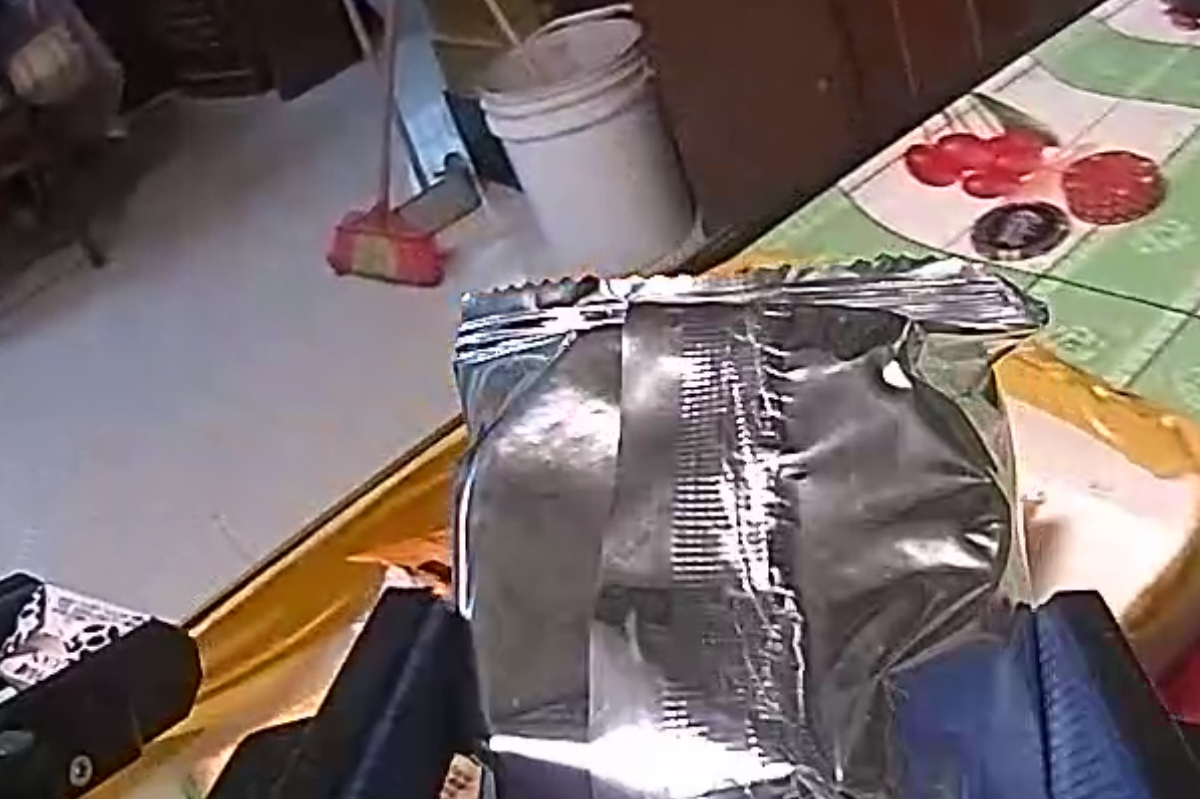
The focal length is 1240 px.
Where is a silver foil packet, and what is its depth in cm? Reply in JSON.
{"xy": [729, 502], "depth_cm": 11.9}
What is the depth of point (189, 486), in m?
1.925
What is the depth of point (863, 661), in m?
0.110
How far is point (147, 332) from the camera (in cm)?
250.9
